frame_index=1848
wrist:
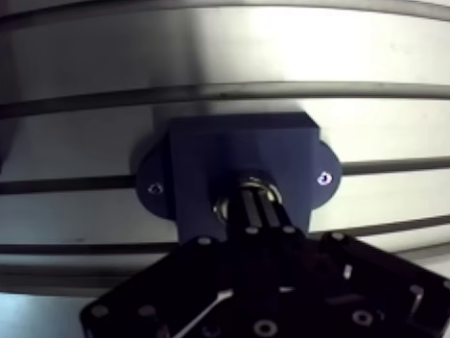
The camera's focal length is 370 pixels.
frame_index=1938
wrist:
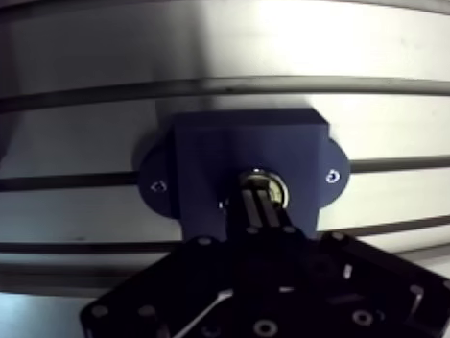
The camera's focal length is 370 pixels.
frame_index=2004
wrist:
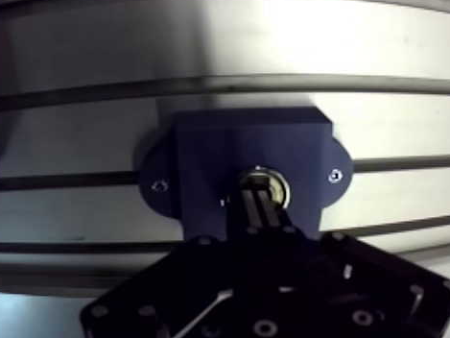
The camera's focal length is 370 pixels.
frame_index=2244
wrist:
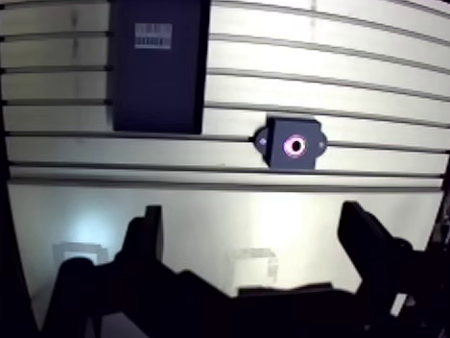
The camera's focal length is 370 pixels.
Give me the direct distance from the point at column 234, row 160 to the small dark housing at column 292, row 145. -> ~0.091 metres
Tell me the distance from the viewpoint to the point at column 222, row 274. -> ~0.634 metres
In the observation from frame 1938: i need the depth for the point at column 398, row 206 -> ~0.230 metres
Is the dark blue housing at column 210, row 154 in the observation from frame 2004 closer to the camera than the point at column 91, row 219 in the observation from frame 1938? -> yep
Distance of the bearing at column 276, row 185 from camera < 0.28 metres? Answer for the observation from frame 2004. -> yep
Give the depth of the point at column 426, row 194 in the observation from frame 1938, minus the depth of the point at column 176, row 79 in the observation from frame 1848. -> 0.044 metres
